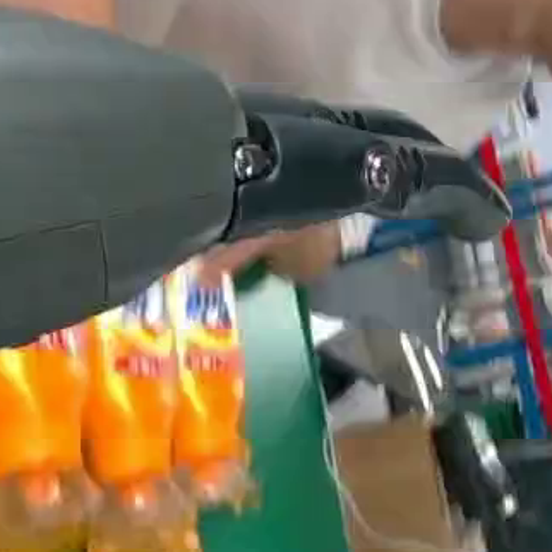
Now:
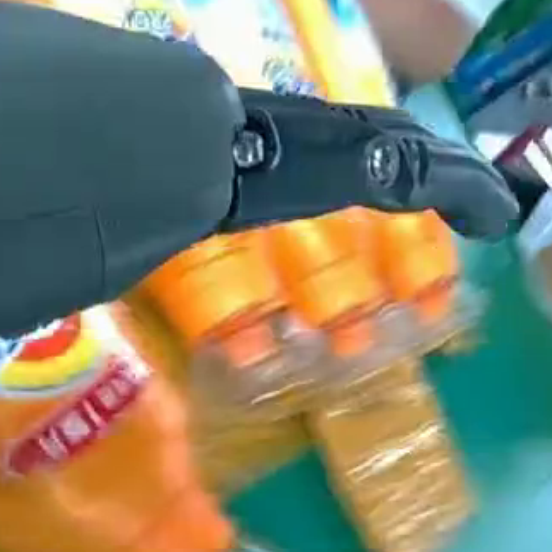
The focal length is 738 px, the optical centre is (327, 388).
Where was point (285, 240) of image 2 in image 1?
[102, 407]
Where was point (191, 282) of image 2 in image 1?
[11, 430]
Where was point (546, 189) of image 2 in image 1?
[360, 379]
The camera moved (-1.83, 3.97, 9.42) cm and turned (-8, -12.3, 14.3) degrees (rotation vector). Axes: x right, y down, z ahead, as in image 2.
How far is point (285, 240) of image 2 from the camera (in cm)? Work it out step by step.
Match in image 1: (102, 407)
Lens distortion: small
Without the rotation = (102, 407) rotated by (8, 12.3, -14.3) degrees = (264, 339)
Shift in y = 339 - 240 = 99 px
Pixels from centre = 339 - 388 = -49 px
Depth = (focal length × move down - pixels from centre × move ahead) / shift = (738 × 3.97 - (-49) × 9.42) / 99 = (2929.86 - (-461.58)) / 99 = 3391.44 / 99 = 34.3 cm
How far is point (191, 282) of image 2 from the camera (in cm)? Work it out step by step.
Match in image 1: (11, 430)
Lens distortion: small
Without the rotation = (11, 430) rotated by (8, 12.3, -14.3) degrees = (191, 381)
Shift in y = 381 - 282 = 99 px
Pixels from centre = 381 - 388 = -7 px
Depth = (focal length × move down - pixels from centre × move ahead) / shift = (738 × 3.97 - (-7) × 9.42) / 99 = (2929.86 - (-65.94)) / 99 = 2995.8 / 99 = 30.3 cm
